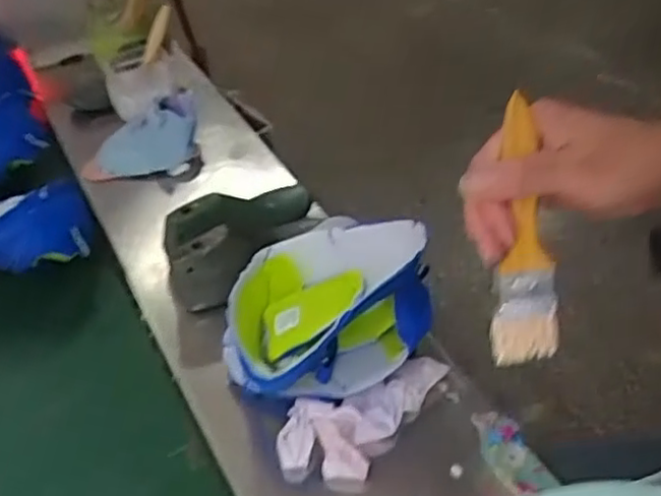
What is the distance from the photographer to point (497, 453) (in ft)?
1.990

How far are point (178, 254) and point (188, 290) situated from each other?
0.039 meters

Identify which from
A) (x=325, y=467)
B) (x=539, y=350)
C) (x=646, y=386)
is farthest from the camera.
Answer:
(x=646, y=386)

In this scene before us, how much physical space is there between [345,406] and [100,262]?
34.3 centimetres

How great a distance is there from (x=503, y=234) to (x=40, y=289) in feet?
1.902

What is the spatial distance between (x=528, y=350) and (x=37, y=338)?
0.572 m

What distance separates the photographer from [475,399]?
0.664 metres

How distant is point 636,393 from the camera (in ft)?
4.751

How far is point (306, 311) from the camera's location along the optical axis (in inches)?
25.51

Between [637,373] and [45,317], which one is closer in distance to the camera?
[45,317]

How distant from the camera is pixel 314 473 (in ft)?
2.037

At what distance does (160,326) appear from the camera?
0.728 metres

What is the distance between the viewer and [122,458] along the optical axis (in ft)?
2.501

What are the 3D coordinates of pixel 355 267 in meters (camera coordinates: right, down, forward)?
(0.024, 0.019, 0.666)

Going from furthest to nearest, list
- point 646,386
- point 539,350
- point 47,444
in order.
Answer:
point 646,386 > point 47,444 > point 539,350

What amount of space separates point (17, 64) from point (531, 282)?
90.8 centimetres

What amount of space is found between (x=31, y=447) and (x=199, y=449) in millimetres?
211

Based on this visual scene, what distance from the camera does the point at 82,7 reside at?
3.473ft

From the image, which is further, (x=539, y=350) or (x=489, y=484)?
(x=489, y=484)

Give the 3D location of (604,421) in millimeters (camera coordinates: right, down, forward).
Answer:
(554, 350, 1420)

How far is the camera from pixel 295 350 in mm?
614

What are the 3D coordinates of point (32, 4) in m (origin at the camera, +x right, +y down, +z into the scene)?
(-0.442, -0.361, 1.041)

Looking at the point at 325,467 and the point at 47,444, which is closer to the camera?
the point at 325,467
